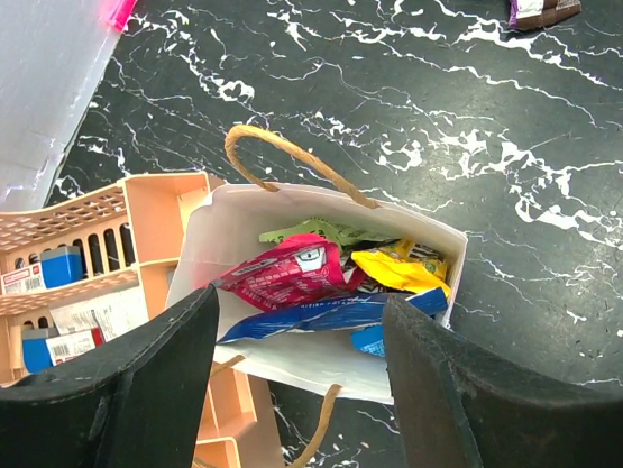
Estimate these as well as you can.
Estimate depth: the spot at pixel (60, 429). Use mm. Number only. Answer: 54
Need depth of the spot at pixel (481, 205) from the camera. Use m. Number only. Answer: 0.398
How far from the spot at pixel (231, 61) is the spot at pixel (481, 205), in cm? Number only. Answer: 30.2
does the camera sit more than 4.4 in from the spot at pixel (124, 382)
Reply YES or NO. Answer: NO.
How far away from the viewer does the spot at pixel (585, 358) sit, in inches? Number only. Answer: 14.4
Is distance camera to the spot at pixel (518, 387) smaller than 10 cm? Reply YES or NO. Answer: YES.
